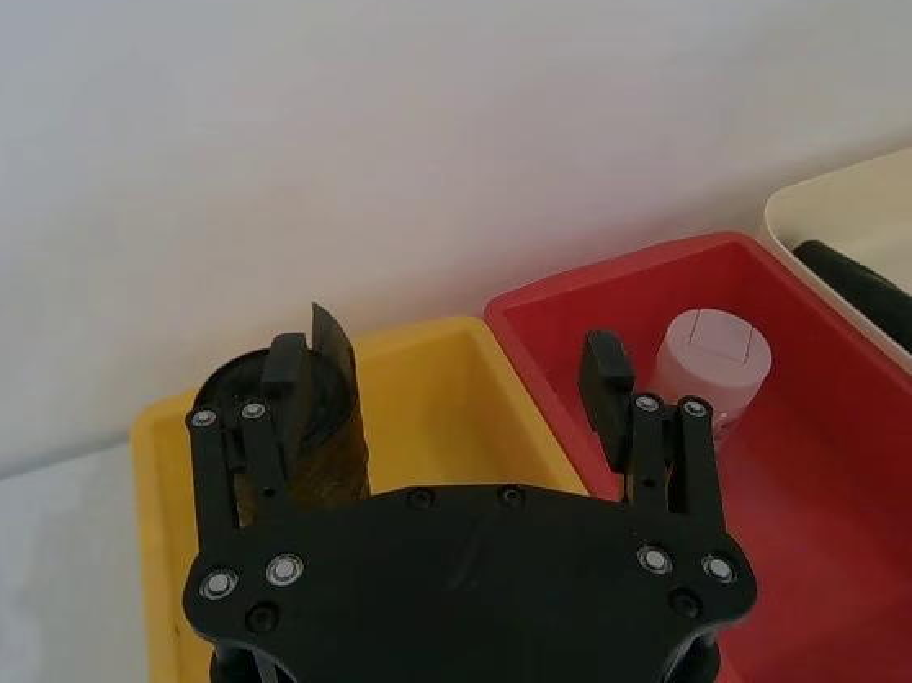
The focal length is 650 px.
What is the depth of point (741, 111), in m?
0.402
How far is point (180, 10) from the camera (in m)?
0.236
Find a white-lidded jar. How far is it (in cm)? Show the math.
Position in the image: (715, 357)
Endpoints: (666, 334), (752, 397)
Size in the image = √((752 - 666)² + (397 - 334)²) = 107 px
True size ≈ 5.0 cm
Depth = focal length × true size / size in the image = 650 × 5.0 / 107 = 30.4 cm
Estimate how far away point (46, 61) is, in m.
0.227
